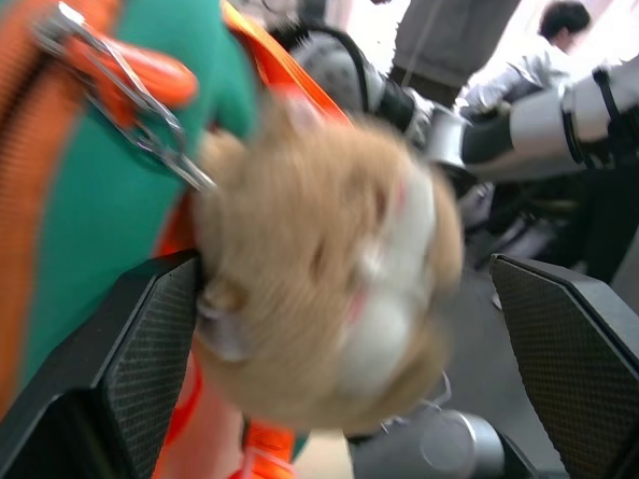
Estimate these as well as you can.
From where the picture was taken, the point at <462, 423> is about 42 centimetres away.
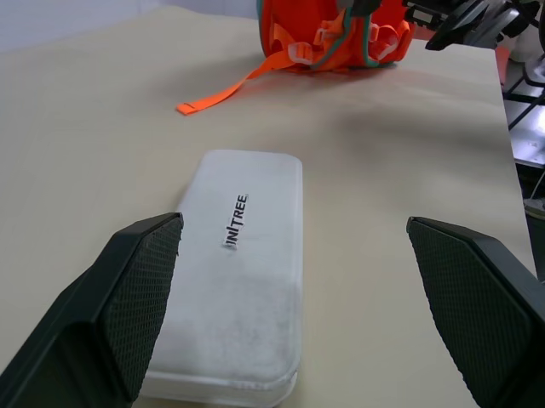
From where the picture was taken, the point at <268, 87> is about 43 centimetres away.
